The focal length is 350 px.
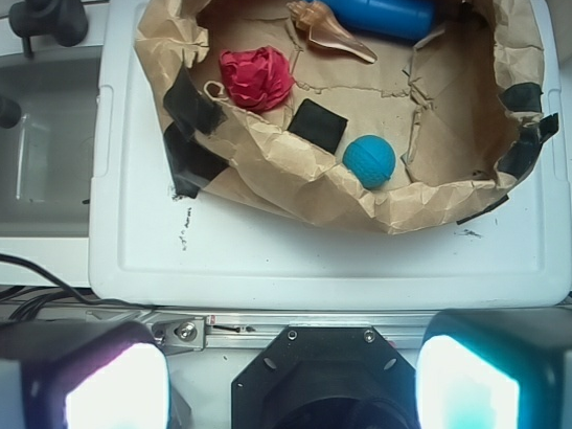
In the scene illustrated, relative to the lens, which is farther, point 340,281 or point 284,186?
point 340,281

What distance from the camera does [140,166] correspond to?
297 mm

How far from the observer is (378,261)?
0.945 ft

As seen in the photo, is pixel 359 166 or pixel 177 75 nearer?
pixel 177 75

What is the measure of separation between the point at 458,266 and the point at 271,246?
0.521 ft

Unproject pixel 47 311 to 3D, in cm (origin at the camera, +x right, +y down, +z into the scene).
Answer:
(-22.0, 8.9, 30.1)

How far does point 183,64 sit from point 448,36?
0.233 metres

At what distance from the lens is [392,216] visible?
0.192 meters

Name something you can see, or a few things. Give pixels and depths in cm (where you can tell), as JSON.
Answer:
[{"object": "translucent grey tub", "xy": [25, 161]}, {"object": "white plastic table", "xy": [306, 251], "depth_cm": 28.9}]

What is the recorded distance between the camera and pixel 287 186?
0.196 m

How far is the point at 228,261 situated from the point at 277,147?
13.4cm

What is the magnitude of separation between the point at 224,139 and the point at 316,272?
0.466 feet

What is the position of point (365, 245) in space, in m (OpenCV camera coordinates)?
(0.066, 0.026, 0.289)

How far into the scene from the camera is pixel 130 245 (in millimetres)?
291

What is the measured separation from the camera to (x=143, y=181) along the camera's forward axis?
0.971 feet

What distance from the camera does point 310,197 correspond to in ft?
0.646

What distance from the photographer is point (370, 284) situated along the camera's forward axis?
0.286 metres
